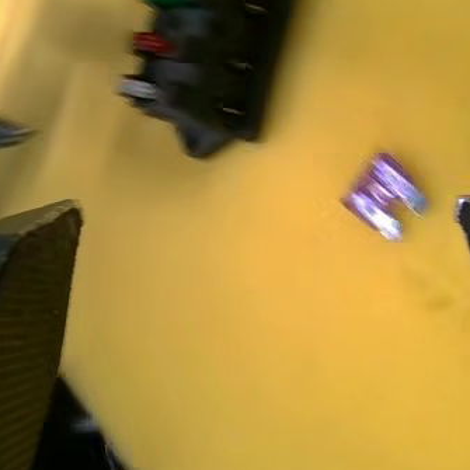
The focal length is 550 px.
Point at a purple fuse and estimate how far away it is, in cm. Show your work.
Position in the image: (383, 185)
Opposite edges: (368, 224), (407, 174)
Apparent span = sqrt((407 - 368)^2 + (224 - 174)^2) = 63 px
Real span: about 1.6 cm
Depth = focal length * real span / apparent span = 550 * 1.6 / 63 = 14.0 cm
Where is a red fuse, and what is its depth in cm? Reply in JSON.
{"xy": [146, 42], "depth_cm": 17.9}
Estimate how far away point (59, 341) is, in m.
0.09
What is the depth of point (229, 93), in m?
0.18
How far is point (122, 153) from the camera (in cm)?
23.8
